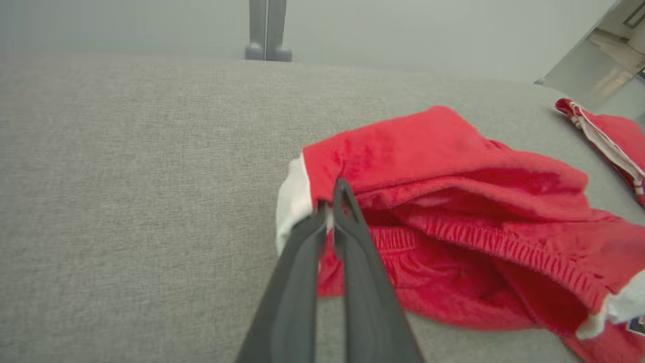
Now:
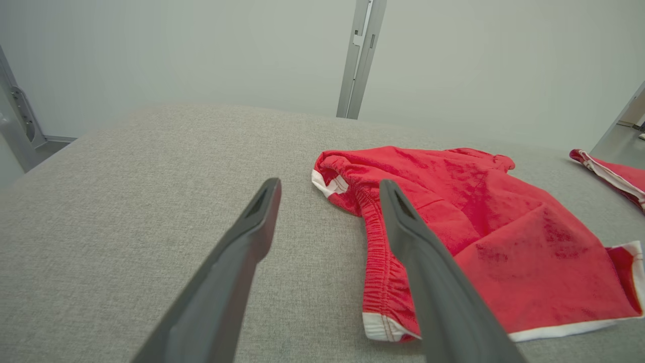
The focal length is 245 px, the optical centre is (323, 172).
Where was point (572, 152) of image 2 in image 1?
[560, 102]
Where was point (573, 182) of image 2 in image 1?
[568, 161]
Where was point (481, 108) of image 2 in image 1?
[447, 21]
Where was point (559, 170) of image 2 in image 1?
[550, 137]
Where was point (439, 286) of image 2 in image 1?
on the gripper
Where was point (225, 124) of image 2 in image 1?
out of view
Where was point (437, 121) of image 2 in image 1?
[391, 41]
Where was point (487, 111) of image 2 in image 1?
[454, 25]
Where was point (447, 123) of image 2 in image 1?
[404, 44]
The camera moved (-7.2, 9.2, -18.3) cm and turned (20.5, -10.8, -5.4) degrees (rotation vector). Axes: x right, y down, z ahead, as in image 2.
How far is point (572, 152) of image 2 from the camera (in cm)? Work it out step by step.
Match in image 1: (560, 102)
Lens distortion: too large to triangulate
Depth by eye ≈ 48.8 cm
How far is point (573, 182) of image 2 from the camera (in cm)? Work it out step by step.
Match in image 1: (568, 161)
Lens distortion: too large to triangulate
Depth by eye ≈ 39.6 cm
